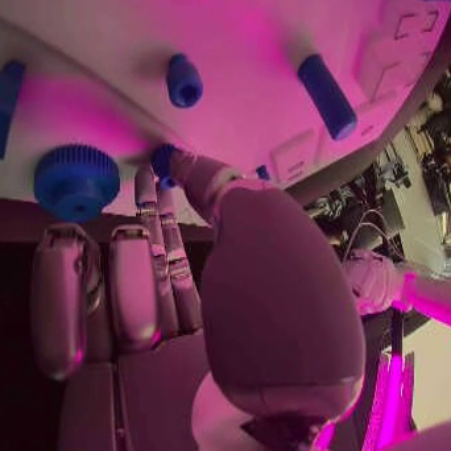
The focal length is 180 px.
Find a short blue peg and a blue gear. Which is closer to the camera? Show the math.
Short blue peg: at (182, 79), depth ≈ 5.4 cm
Blue gear: at (75, 181), depth ≈ 9.0 cm
Comparison: 5.4 < 9.0
Answer: short blue peg
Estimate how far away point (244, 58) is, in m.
0.067
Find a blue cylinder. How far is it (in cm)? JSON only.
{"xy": [329, 95], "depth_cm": 6.7}
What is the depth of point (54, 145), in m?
0.076
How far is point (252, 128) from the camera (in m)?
0.124
